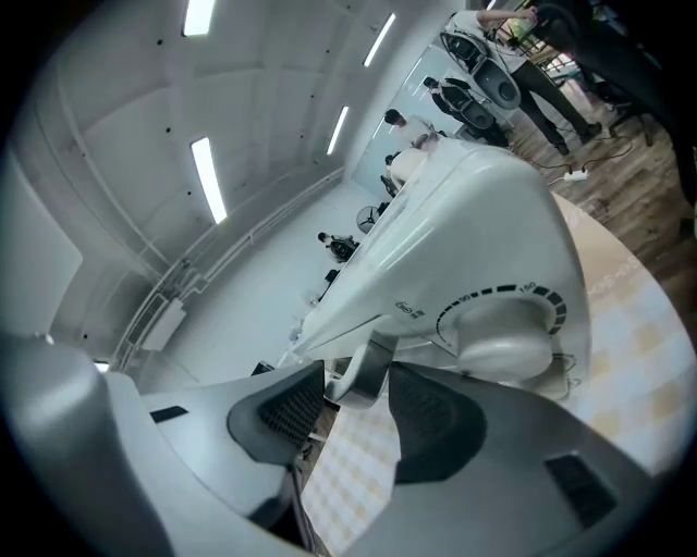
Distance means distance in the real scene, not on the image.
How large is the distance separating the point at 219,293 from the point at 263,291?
0.928 m

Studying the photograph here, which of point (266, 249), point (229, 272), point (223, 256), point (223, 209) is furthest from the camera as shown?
point (266, 249)

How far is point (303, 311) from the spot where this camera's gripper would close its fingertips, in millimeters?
3523

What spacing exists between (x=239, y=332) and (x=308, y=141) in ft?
17.840

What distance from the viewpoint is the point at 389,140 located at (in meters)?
4.052

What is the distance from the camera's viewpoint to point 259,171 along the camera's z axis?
331.5 cm

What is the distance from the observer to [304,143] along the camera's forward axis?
393.3 cm

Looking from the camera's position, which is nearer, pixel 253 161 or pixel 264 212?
pixel 253 161

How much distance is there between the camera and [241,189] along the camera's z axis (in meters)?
3.160

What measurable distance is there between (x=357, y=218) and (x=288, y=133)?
3.138m

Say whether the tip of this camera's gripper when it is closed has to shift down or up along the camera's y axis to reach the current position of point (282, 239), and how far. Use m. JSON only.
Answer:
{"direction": "up", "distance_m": 1.052}

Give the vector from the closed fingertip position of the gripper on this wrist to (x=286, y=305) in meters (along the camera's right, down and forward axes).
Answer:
(-1.393, 0.486, 3.217)

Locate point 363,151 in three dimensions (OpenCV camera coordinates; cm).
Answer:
(32.9, -423.3, 463.0)

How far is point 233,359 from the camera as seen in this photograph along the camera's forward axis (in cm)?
250.7

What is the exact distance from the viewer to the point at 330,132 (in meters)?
4.488

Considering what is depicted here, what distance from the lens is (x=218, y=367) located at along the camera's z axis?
7.643ft

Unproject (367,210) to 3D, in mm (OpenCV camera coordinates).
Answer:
(467, -2257, 5110)

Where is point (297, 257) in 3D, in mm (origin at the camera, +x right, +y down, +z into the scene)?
(-1342, -545, 3859)

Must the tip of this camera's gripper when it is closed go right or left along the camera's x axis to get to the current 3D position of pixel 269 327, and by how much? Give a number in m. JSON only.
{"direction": "left", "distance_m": 1.660}

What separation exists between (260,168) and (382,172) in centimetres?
369.7

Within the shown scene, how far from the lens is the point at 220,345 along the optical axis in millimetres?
2500

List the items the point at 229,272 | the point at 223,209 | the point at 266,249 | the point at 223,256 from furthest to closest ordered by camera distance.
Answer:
the point at 266,249 → the point at 229,272 → the point at 223,256 → the point at 223,209

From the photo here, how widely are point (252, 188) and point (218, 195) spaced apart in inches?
86.08

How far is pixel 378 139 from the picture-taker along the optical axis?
13.646 feet

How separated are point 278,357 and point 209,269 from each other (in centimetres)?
209.1

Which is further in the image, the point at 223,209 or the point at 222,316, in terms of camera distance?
the point at 222,316
